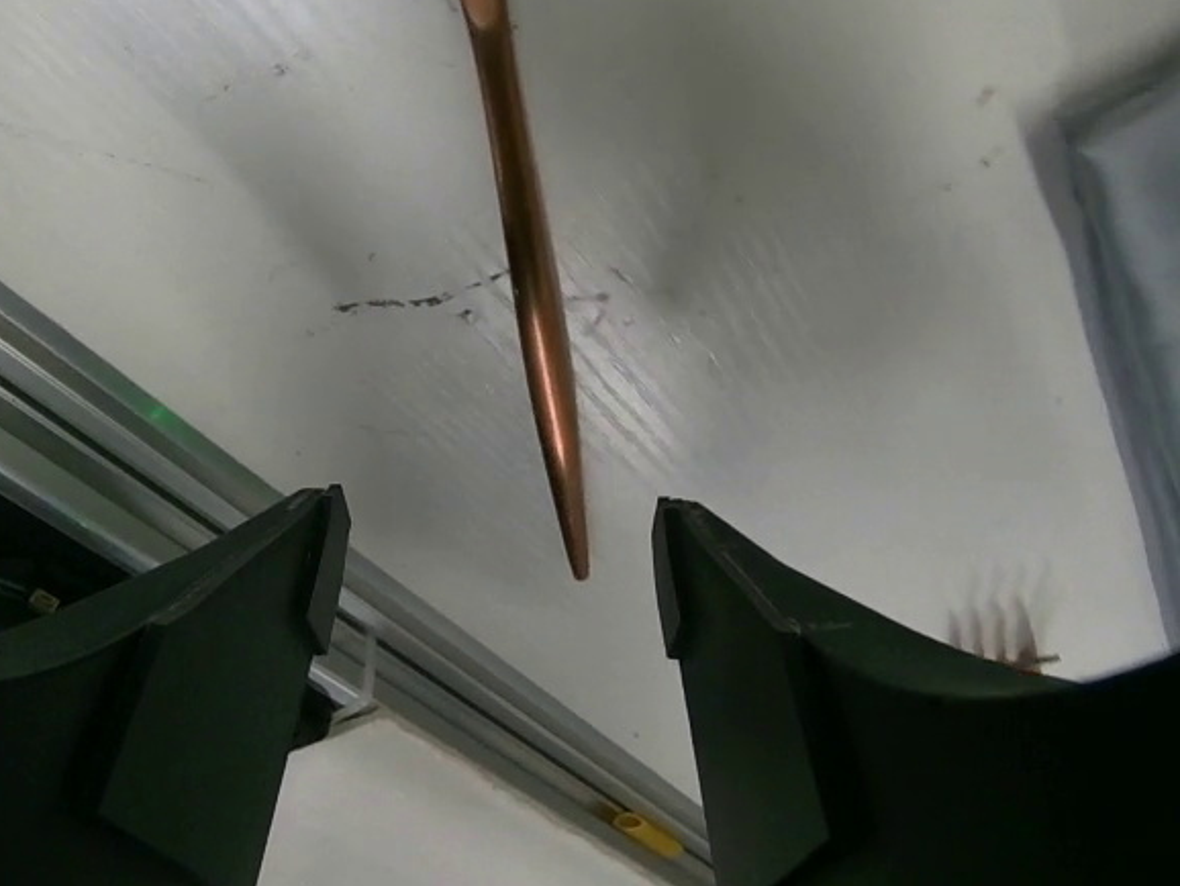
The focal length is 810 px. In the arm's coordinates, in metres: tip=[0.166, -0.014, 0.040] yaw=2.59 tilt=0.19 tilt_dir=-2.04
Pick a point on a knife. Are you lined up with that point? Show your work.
Knife: pixel (525, 252)
Spot straight below the gripper: (503, 390)
Gap right in the picture ≈ 0.005 m
Gap up in the picture ≈ 0.035 m
Picture right, in the arm's axes = (cos(yaw), sin(yaw)) = (cos(2.59), sin(2.59)) = (-0.852, 0.524)
Picture up, in the arm's axes = (-sin(yaw), cos(yaw)) = (-0.524, -0.852)
Move = gap right × picture right + gap up × picture up = 0.005 × (-0.852, 0.524) + 0.035 × (-0.524, -0.852) = (-0.023, -0.027) m
Goal = tip + move = (0.166, -0.014) + (-0.023, -0.027) = (0.143, -0.041) m
Distance to move = √((-0.023)² + (-0.027)²) = 0.035 m
Lined up (within 0.02 m)? 0.035 ≥ 0.02, so no
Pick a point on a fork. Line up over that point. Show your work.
Fork: pixel (1001, 623)
Spot straight below the gripper: (503, 390)
Gap right in the picture ≈ 0.138 m
Gap up in the picture ≈ -0.078 m
Picture right, in the arm's axes = (cos(yaw), sin(yaw)) = (cos(2.59), sin(2.59)) = (-0.852, 0.524)
Picture up, in the arm's axes = (-sin(yaw), cos(yaw)) = (-0.524, -0.852)
Move = gap right × picture right + gap up × picture up = 0.138 × (-0.852, 0.524) + (-0.078) × (-0.524, -0.852) = (-0.077, 0.139) m
Goal = tip + move = (0.166, -0.014) + (-0.077, 0.139) = (0.089, 0.125) m
Distance to move = √((-0.077)² + 0.139²) = 0.159 m
Lined up already (within 0.02 m)? 0.159 ≥ 0.02, so no
